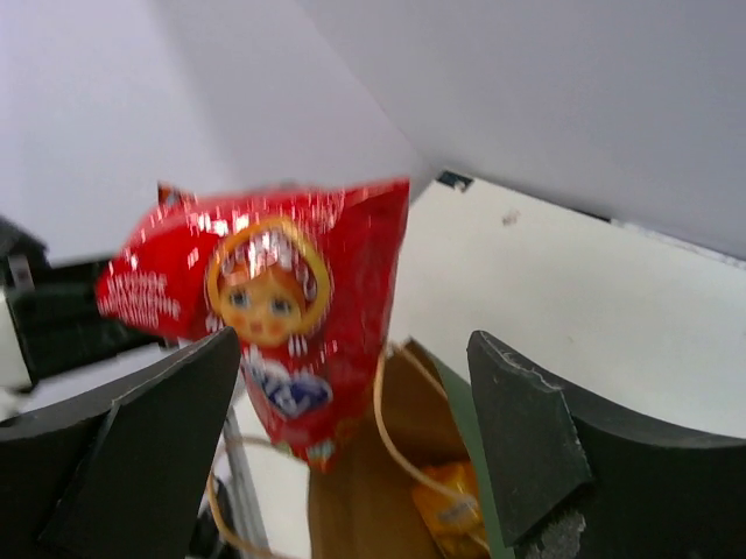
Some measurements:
the chip bag at (291, 267) offset from the jaw tips along pointing direction (mm): 68
the yellow candy pack offset from the jaw tips along pointing direction (mm): 15
sideways offset of the chip bag at (291, 267) from fingertips (mm): left by 34
fingertip-to-yellow candy pack lateral offset (mm): right by 83
